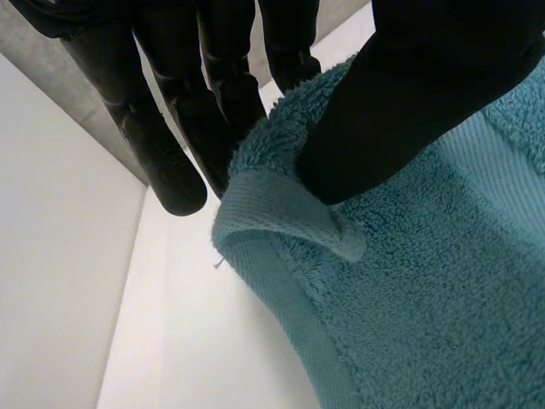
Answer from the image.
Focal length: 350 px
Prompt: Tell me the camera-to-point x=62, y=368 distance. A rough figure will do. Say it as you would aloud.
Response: Ten inches.

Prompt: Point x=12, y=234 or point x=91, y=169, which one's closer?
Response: Point x=12, y=234.

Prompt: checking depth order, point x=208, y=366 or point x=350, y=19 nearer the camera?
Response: Point x=208, y=366.

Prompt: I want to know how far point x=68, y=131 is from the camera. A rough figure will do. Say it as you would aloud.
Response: Twenty inches.

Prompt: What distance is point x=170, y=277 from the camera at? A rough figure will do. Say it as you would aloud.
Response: Thirteen inches.

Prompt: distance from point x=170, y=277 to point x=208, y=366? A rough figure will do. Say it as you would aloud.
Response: Five inches.

